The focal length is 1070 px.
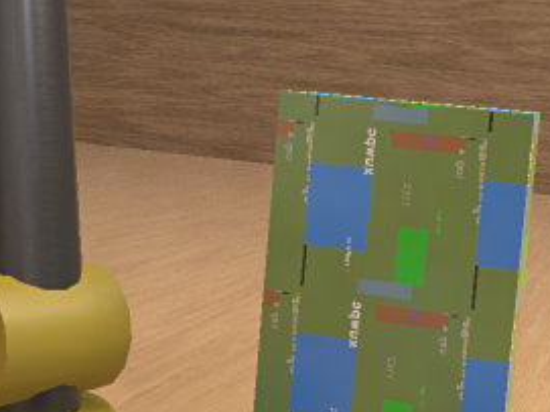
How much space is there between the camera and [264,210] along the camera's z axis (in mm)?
2592

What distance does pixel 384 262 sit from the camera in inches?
31.26

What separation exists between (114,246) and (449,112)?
1.204m

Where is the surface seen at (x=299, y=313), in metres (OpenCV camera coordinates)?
(0.019, 0.081, 0.818)

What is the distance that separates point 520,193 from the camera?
2.488ft

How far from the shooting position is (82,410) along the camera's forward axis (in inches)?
34.60

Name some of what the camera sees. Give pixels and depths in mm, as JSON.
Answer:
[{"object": "box", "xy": [392, 301], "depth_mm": 795}]

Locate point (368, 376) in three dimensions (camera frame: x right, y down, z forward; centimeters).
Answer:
(7.0, 12.7, 80.5)

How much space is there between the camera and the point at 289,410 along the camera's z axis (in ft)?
2.715

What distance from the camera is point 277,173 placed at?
814mm

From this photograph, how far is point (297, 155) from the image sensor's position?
2.652 ft

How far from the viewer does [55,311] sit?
0.832m
